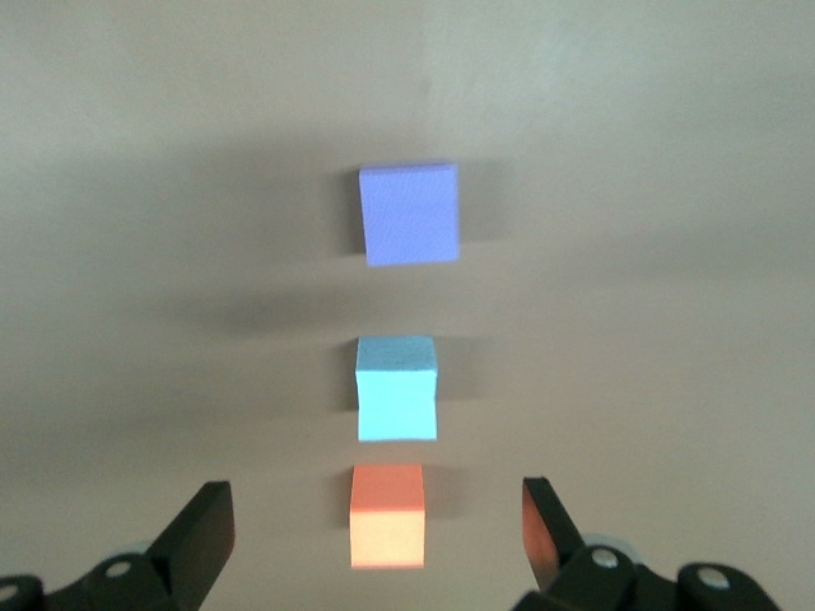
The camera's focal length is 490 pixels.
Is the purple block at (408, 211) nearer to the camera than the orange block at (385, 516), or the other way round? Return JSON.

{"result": "purple block"}

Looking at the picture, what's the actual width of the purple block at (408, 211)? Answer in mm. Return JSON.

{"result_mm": 60}

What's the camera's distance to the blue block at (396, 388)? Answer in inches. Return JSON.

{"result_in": 13.7}

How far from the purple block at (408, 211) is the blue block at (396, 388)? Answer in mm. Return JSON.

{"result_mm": 124}

